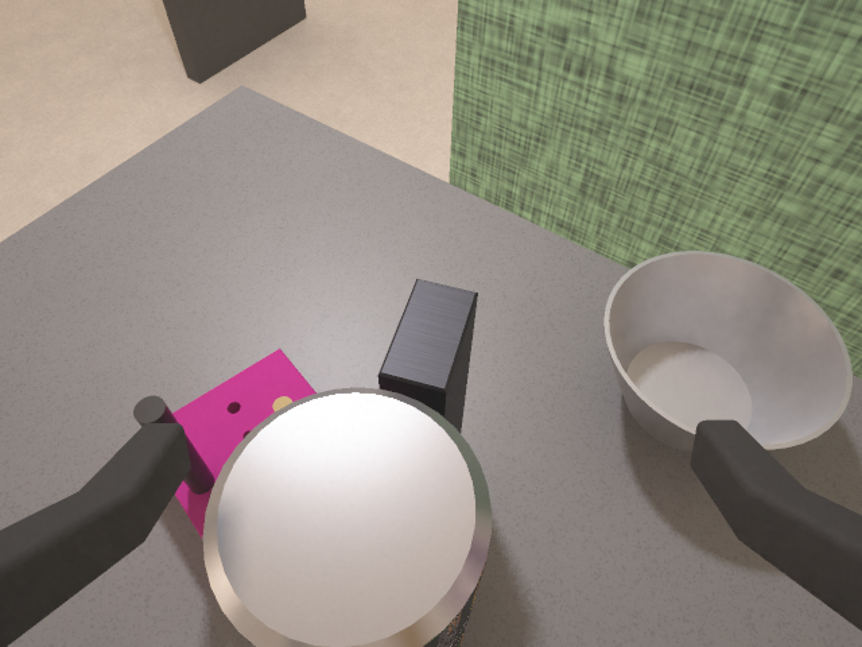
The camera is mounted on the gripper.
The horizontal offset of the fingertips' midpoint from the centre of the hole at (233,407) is 4.1 inches.
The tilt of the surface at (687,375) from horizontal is 0 deg.
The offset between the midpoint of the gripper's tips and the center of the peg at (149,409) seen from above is 3.7 inches.
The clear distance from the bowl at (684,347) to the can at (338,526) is 3.6 inches.
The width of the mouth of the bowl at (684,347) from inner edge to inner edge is 3.8 inches.
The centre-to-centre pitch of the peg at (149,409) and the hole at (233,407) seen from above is 1.3 inches.
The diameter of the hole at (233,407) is 0.2 inches.
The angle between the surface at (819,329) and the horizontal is 70 deg.
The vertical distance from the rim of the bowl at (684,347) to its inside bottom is 1.7 inches.
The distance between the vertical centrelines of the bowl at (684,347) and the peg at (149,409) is 8.6 inches.
